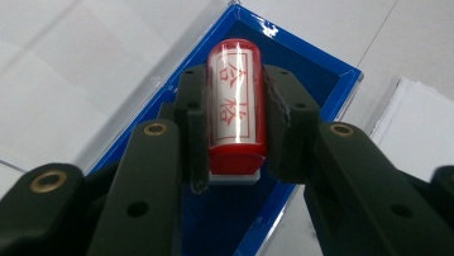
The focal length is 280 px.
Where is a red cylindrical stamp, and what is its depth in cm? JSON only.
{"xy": [235, 109], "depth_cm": 9.5}
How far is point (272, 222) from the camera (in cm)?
12.2
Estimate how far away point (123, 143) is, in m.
0.131
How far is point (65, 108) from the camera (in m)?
0.158
